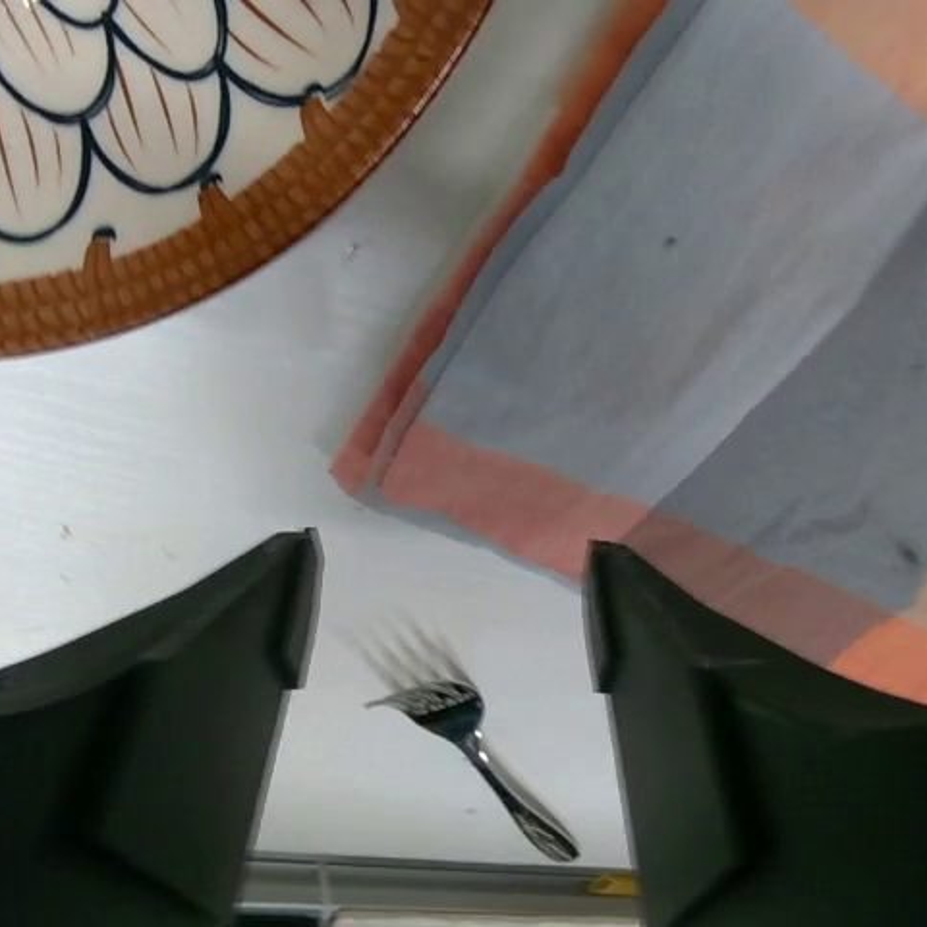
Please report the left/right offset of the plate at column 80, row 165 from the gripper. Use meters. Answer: 0.059 meters left
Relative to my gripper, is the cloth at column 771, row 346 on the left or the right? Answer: Right
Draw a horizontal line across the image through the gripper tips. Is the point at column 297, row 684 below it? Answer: Yes
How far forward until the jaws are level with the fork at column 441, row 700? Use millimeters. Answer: 24 millimeters
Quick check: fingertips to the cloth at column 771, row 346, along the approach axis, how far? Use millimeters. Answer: 55 millimeters
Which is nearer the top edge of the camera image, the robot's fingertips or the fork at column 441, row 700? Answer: The robot's fingertips
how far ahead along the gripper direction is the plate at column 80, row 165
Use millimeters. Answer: 35 millimeters
